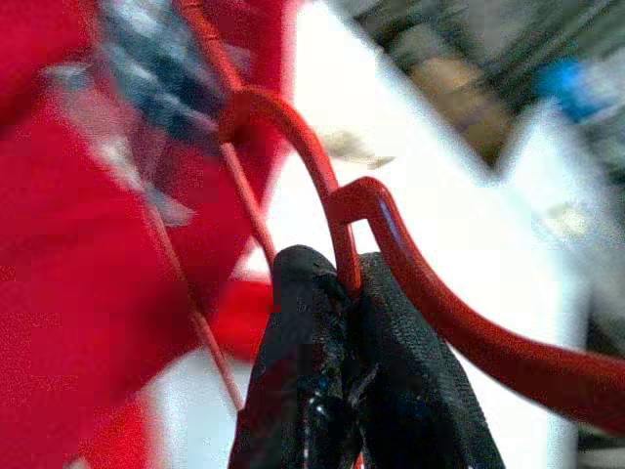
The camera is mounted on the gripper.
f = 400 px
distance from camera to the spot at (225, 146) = 0.118 m.
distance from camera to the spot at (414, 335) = 0.063 m.
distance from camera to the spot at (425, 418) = 0.055 m.
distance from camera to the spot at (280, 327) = 0.067 m.
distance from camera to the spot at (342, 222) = 0.074 m.
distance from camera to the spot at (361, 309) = 0.073 m.
